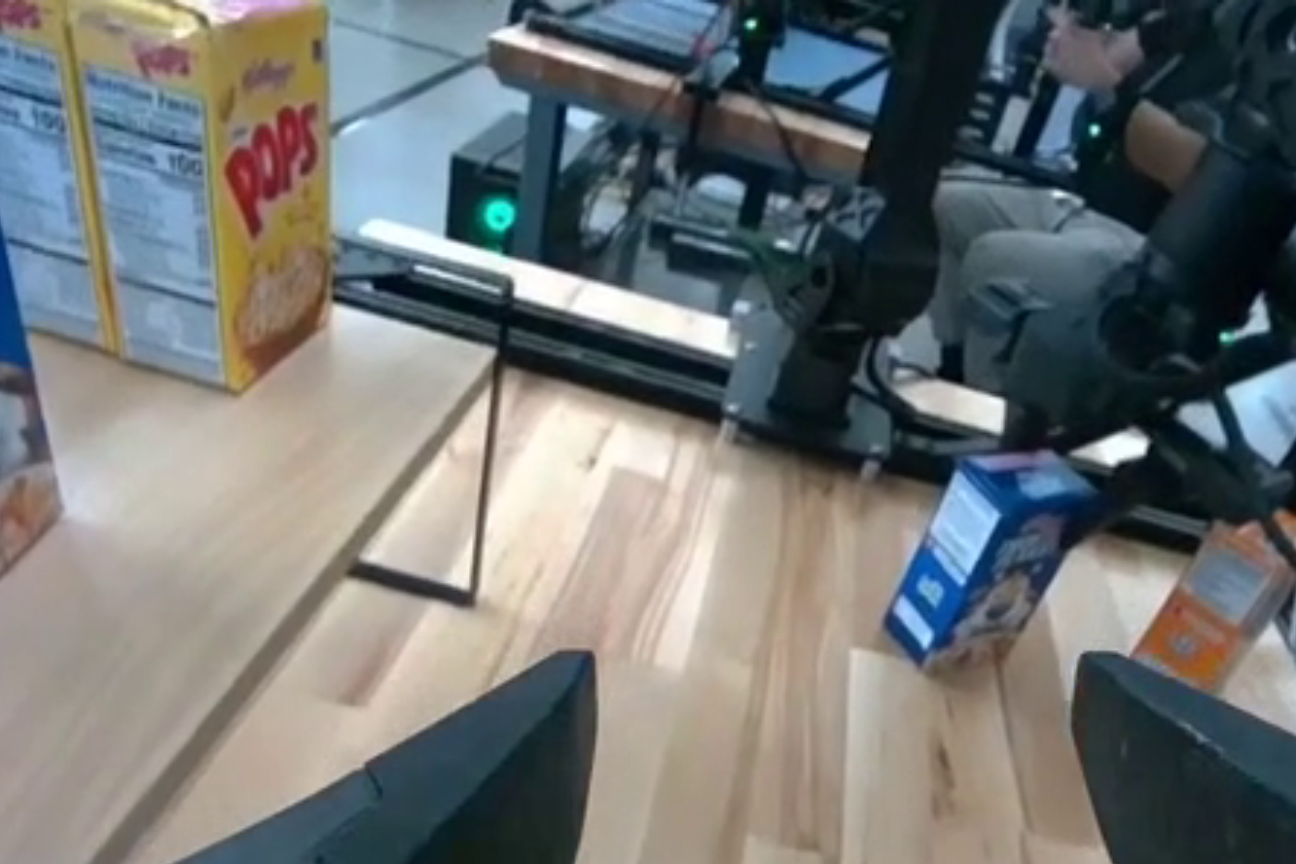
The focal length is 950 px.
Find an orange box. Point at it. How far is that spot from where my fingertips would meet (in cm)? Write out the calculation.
Where the fingertips would meet: pixel (849, 698), depth ≈ 11.0 cm
Orange box: pixel (1233, 588), depth ≈ 50.4 cm
Ahead = object depth - fingertip depth = 50.4 - 11.0 = 39.4 cm
Right of the fingertips ≈ 24.2 cm
Down from the fingertips ≈ 1.1 cm
Straight-line distance = sqrt(ahead^2 + right^2 + down^2) = sqrt(39.4^2 + 24.2^2 + 1.1^2) = 46.3 cm
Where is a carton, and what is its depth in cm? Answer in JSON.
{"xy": [202, 71], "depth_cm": 27.2}
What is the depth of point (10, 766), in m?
0.207
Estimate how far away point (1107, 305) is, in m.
0.433
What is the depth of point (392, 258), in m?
0.734
